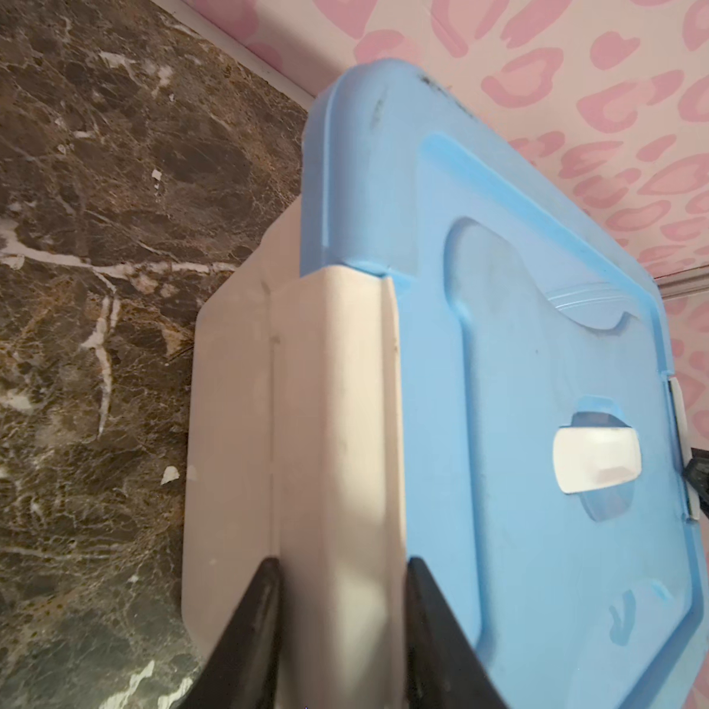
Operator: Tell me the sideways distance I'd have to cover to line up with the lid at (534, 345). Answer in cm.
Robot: Looks like 8.2 cm to the right.
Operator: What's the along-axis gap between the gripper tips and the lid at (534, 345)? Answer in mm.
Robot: About 87 mm.
